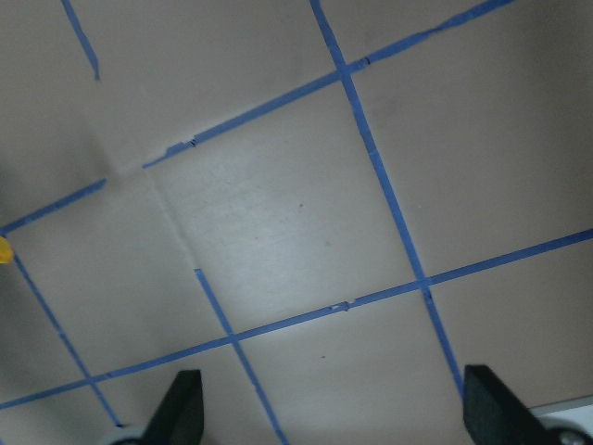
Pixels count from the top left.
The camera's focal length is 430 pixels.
Question: Which sits closer to the camera, the point at <69, 417> or the point at <197, 18>, in this frame?
Answer: Between the point at <69, 417> and the point at <197, 18>, the one that comes first in depth is the point at <197, 18>.

Question: From where this photo was taken, how far away is the point at <495, 293> in inches?
Answer: In this image, the depth of the point at <495, 293> is roughly 18.3 in.

Question: What's the depth to the point at <511, 421> in inches?
Answer: The range from the camera to the point at <511, 421> is 4.4 in.

Question: Give the depth of the point at <484, 417> relative to the camera. Answer in inches.
Answer: In this image, the depth of the point at <484, 417> is roughly 5.1 in.

